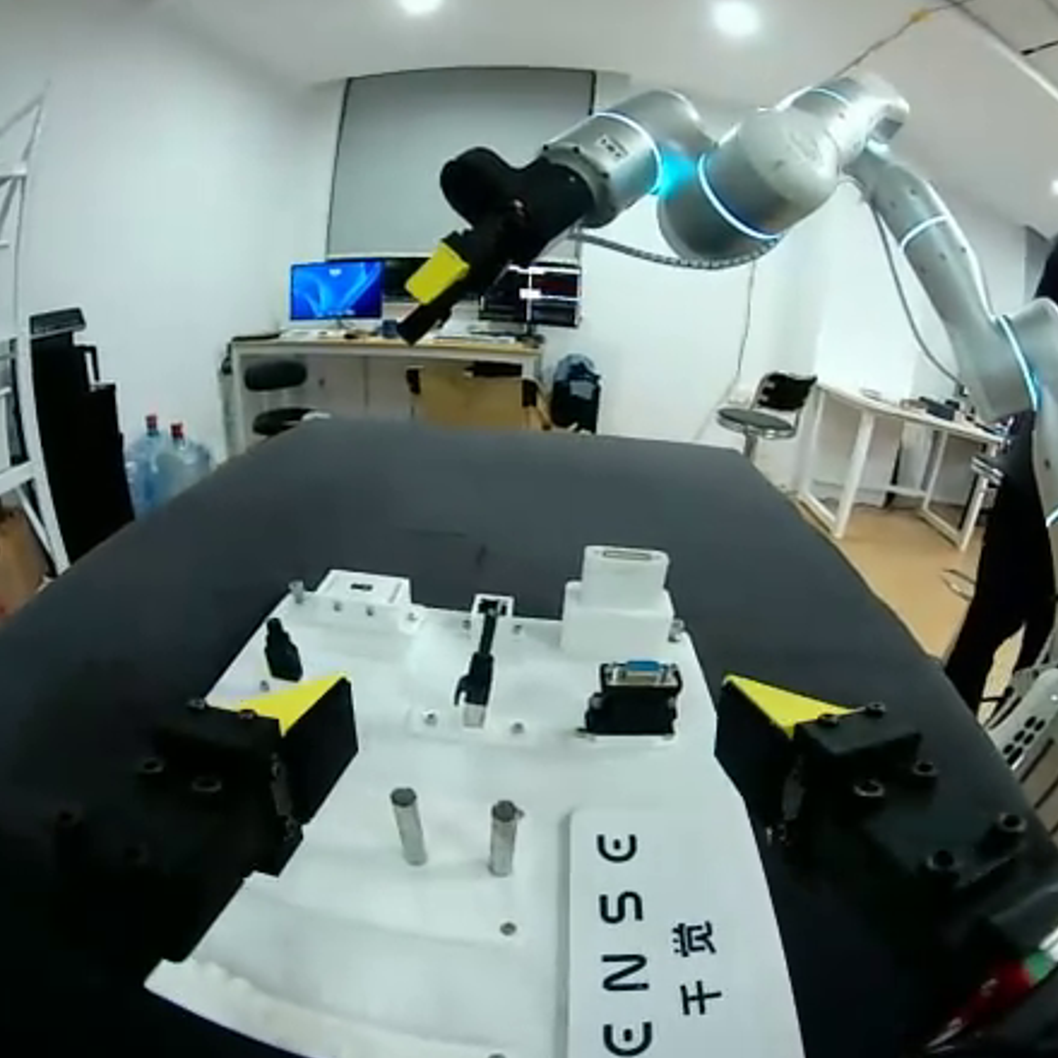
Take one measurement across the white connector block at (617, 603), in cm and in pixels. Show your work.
Real size ≈ 6.0 cm
Edge pixels: (566, 603), (672, 603)
Size in pixels = 672 - 566 = 106 px
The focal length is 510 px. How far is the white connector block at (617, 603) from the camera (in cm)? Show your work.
Depth = focal length * real size / size in pixels = 510 * 6.0 / 106 = 28.9 cm
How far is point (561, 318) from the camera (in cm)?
265.9
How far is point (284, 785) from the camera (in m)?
0.069
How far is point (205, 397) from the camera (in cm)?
217.1
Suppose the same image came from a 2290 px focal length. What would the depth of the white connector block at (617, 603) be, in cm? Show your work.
Depth = focal length * real size / size in pixels = 2290 * 6.0 / 106 = 129.6 cm
